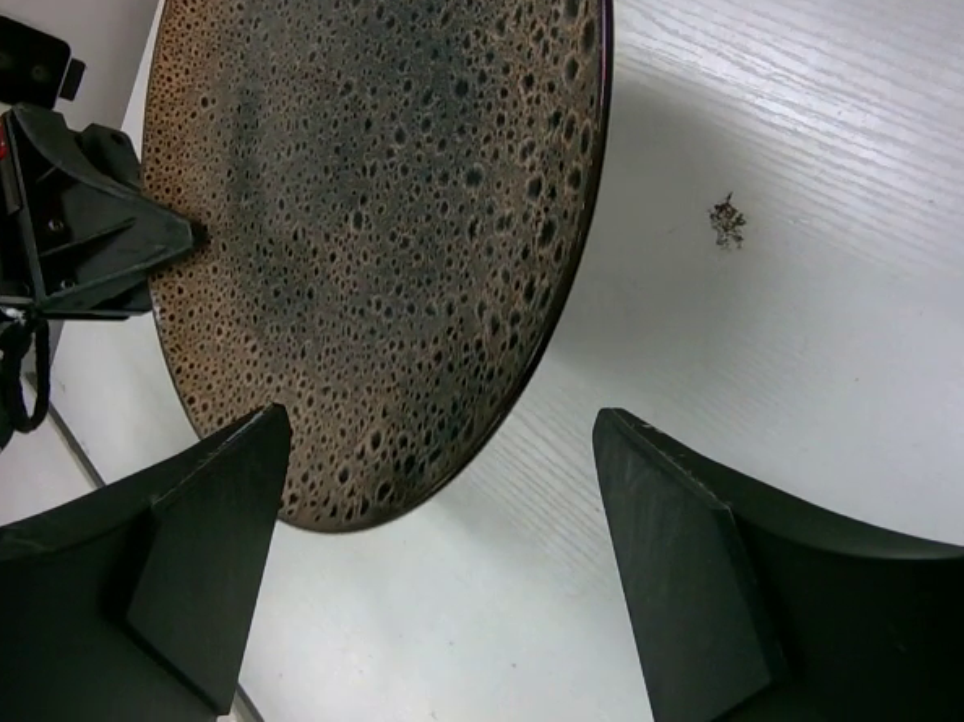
(1) If I wanted my jaws lined up with the speckled brown plate at pixel <377, 114>, how far would I slide sideways, in m? Format: JSON Count right as positive.
Solution: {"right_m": -0.021}
(2) So how far away from us is the speckled brown plate at pixel <377, 114> in this picture, in m? Format: JSON
Solution: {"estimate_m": 0.210}
